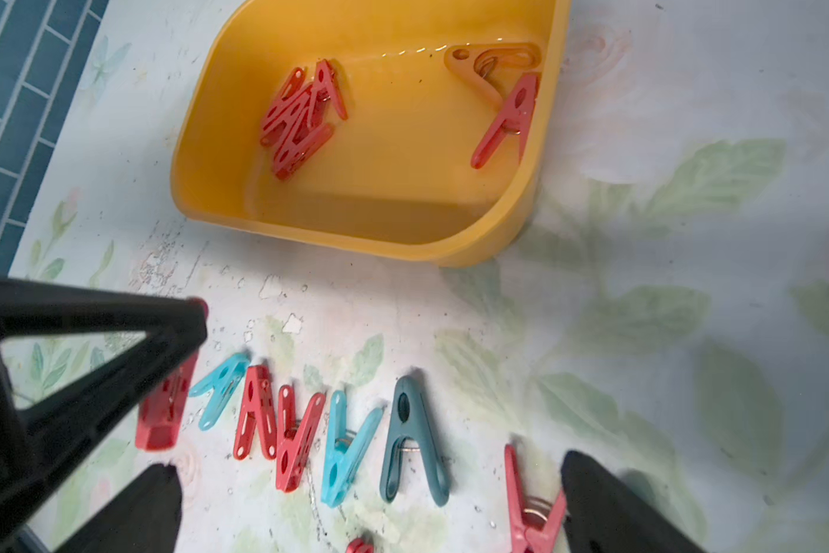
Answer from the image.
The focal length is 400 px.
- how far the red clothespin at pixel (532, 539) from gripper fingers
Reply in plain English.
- The fingertips are 0.124 m from the red clothespin at pixel (532, 539).
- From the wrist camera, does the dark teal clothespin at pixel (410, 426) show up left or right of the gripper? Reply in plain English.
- Right, no doubt.
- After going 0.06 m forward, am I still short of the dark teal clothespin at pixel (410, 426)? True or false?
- True
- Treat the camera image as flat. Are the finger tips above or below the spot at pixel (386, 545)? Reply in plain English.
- In the camera image, the finger tips are above the spot at pixel (386, 545).
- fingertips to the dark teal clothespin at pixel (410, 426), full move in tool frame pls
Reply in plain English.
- In gripper coordinates, the offset from the fingertips to the dark teal clothespin at pixel (410, 426) is 0.026 m right, 0.080 m down and 0.083 m forward.
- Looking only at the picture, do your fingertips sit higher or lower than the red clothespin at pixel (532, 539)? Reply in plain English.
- The fingertips are higher in the picture.
